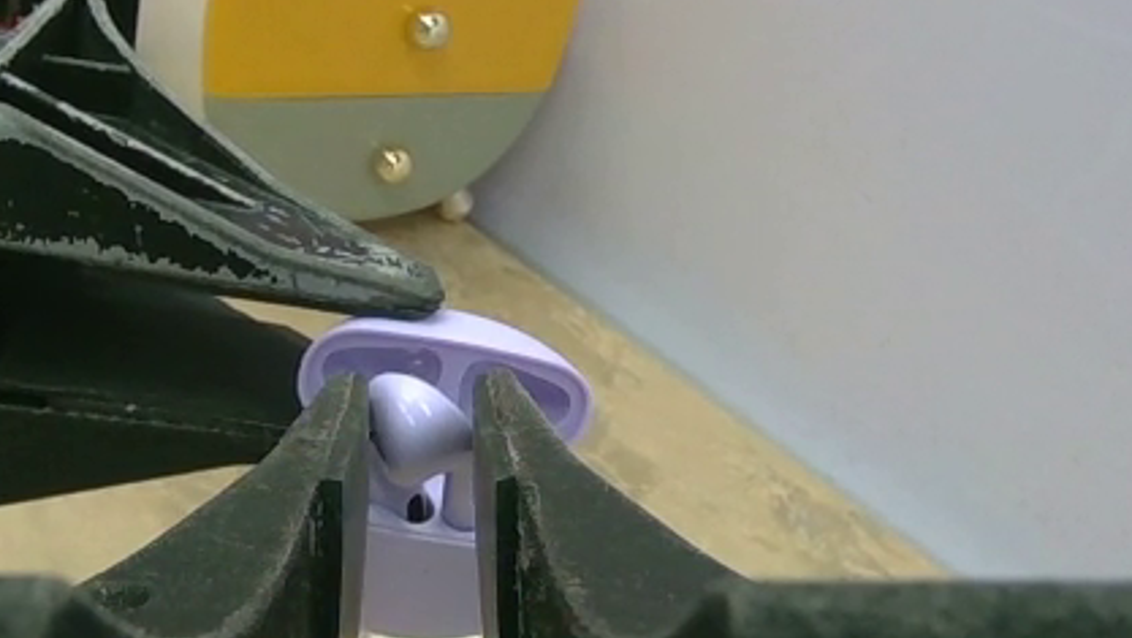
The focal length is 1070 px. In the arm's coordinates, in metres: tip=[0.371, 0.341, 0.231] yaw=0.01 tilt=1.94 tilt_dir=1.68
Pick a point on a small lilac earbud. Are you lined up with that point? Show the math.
Small lilac earbud: pixel (419, 422)
Spot straight below the gripper: (416, 404)
Offset right in the image ≈ 0.001 m
Offset up in the image ≈ -0.003 m
Image right, in the arm's axes = (cos(yaw), sin(yaw)) = (cos(0.01), sin(0.01)) = (1.000, 0.010)
Image up, in the arm's axes = (-sin(yaw), cos(yaw)) = (-0.010, 1.000)
Move = offset right × image right + offset up × image up = 0.001 × (1.000, 0.010) + (-0.003) × (-0.010, 1.000) = (0.001, -0.003) m
New position = tip + move = (0.371, 0.341) + (0.001, -0.003) = (0.372, 0.338) m
Distance to move = √(0.001² + (-0.003)²) = 0.003 m
Lined up (within 0.02 m)? 0.003 < 0.02, so yes
